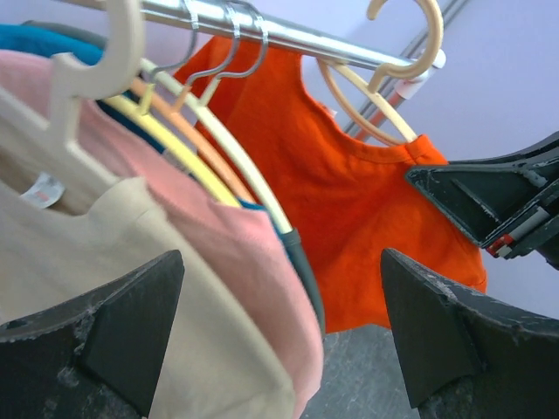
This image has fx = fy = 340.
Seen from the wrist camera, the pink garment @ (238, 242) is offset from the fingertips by 3 cm left.
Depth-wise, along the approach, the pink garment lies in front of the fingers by 4 cm.
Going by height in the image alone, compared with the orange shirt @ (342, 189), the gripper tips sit lower.
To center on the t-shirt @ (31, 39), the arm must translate left.
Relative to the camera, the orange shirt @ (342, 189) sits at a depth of 33 cm.
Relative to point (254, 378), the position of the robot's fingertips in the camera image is higher.
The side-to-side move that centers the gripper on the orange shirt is 6 cm right.
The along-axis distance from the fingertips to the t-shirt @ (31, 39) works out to 17 cm.
